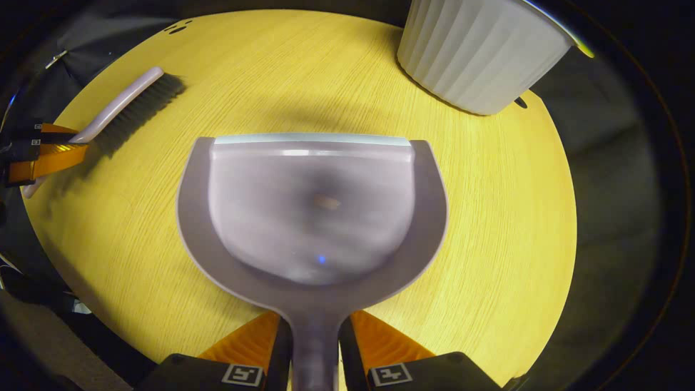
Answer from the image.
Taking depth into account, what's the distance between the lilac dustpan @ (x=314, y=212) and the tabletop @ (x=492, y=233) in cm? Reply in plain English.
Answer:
The 3D distance between the lilac dustpan @ (x=314, y=212) and the tabletop @ (x=492, y=233) comes to 18.9 cm.
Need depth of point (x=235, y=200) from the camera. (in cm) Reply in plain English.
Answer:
Point (x=235, y=200) sits 16.1 cm from the camera.
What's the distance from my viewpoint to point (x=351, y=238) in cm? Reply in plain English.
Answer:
In this image, the depth of point (x=351, y=238) is roughly 16.5 cm.
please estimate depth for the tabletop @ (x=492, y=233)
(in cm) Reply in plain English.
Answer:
The scene depth at the tabletop @ (x=492, y=233) is 20.7 cm.
